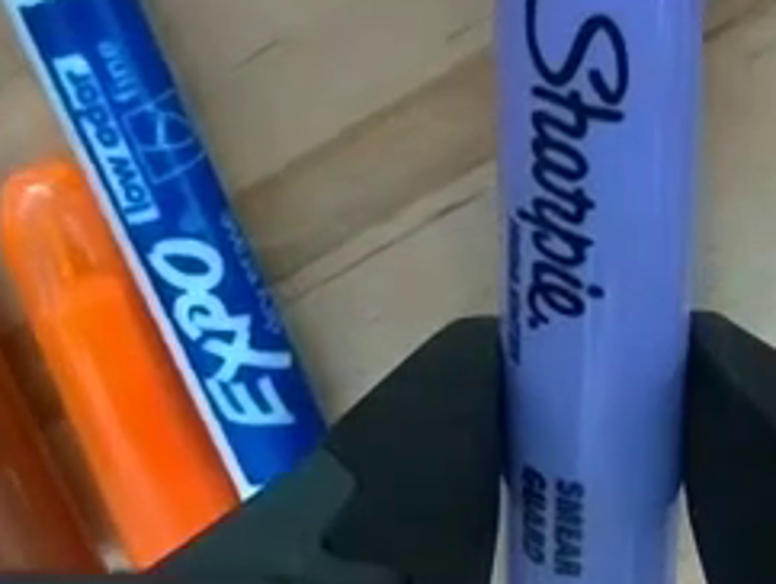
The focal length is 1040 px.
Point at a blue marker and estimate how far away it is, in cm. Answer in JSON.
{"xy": [81, 33], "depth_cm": 9.0}
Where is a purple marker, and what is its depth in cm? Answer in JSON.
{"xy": [598, 149], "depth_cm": 8.3}
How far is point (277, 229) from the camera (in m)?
0.107
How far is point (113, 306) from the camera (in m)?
0.101
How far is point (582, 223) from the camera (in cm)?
8.5
